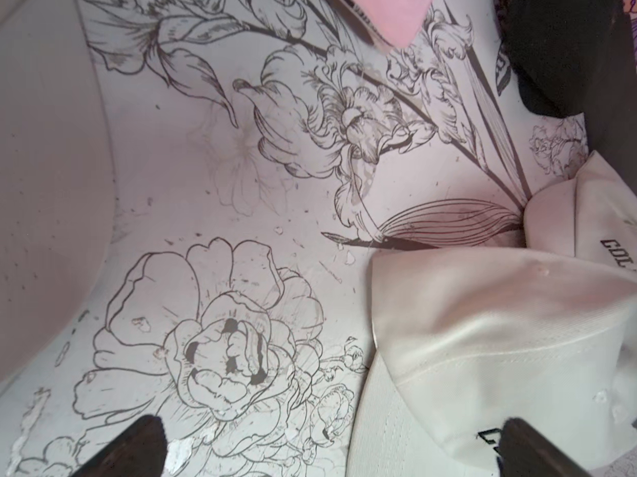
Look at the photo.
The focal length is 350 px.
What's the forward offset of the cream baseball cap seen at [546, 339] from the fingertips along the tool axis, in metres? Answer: Depth-wise, along the approach, the cream baseball cap seen at [546, 339] lies in front of the fingers by 0.066 meters.
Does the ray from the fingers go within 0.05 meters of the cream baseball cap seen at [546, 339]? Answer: No
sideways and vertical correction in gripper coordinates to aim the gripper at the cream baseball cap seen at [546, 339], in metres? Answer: The alignment correction needed for the cream baseball cap seen at [546, 339] in the gripper frame is 0.102 meters to the right and 0.026 meters down.
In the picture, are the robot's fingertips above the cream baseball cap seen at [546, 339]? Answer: No.
